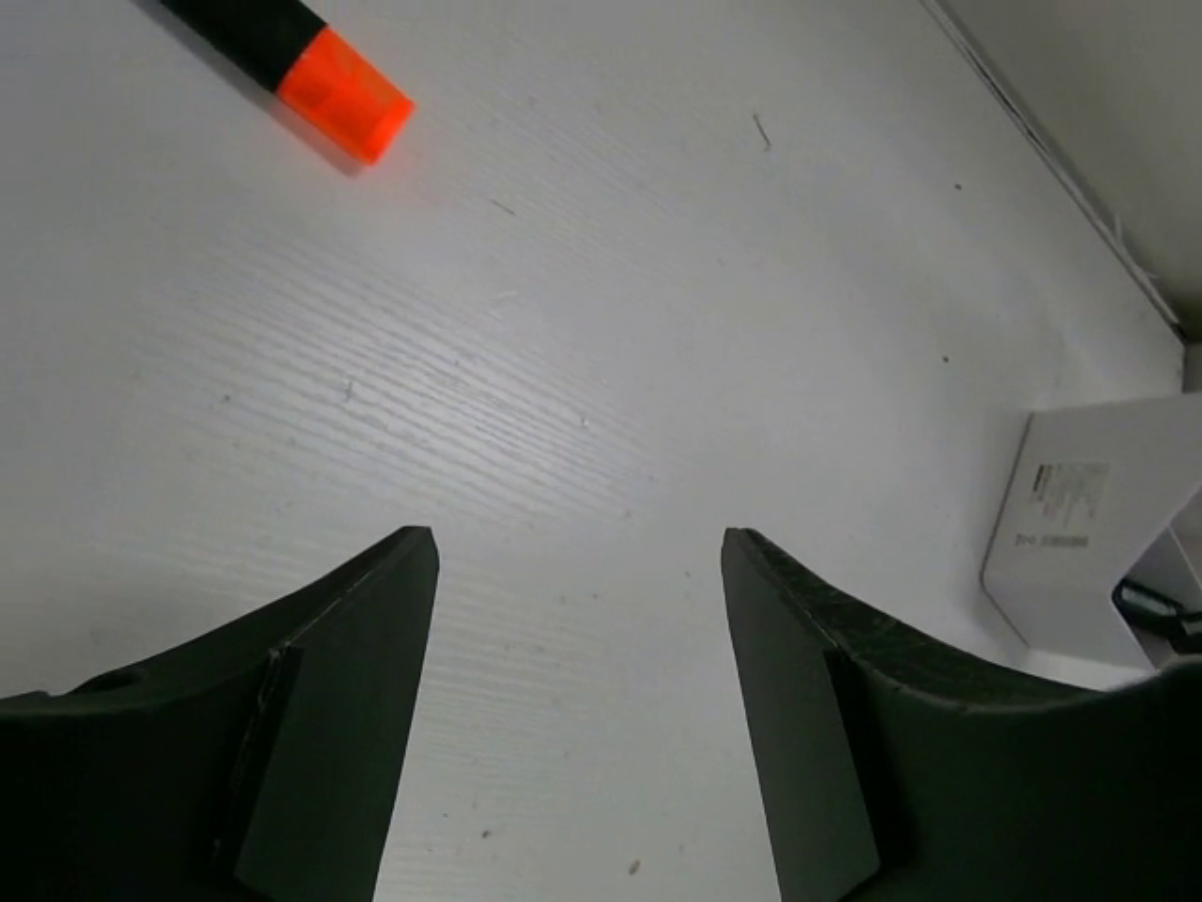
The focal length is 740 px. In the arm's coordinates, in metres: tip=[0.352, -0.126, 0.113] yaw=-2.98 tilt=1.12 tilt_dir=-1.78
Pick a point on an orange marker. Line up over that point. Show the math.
Orange marker: at (273, 38)
Where the gripper would land: (390, 541)
Gap right in the picture ≈ -0.046 m
Gap up in the picture ≈ 0.139 m
Picture right, in the arm's axes = (cos(yaw), sin(yaw)) = (cos(-2.98), sin(-2.98)) = (-0.987, -0.161)
Picture up, in the arm's axes = (-sin(yaw), cos(yaw)) = (0.161, -0.987)
Move = gap right × picture right + gap up × picture up = -0.046 × (-0.987, -0.161) + 0.139 × (0.161, -0.987) = (0.068, -0.130) m
Goal = tip + move = (0.352, -0.126) + (0.068, -0.130) = (0.420, -0.256) m
Distance to move = √(0.068² + (-0.130)²) = 0.147 m
Lined up before the move (within 0.02 m)? 0.147 ≥ 0.02, so no
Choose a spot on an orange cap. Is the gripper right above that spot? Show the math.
Orange cap: at (331, 85)
Where the gripper would land: (390, 541)
Gap right in the picture ≈ -0.029 m
Gap up in the picture ≈ 0.131 m
Picture right, in the arm's axes = (cos(yaw), sin(yaw)) = (cos(-2.98), sin(-2.98)) = (-0.987, -0.161)
Picture up, in the arm's axes = (-sin(yaw), cos(yaw)) = (0.161, -0.987)
Move = gap right × picture right + gap up × picture up = -0.029 × (-0.987, -0.161) + 0.131 × (0.161, -0.987) = (0.050, -0.125) m
Goal = tip + move = (0.352, -0.126) + (0.050, -0.125) = (0.402, -0.251) m
Distance to move = √(0.050² + (-0.125)²) = 0.135 m
Lined up (within 0.02 m)? 0.135 ≥ 0.02, so no
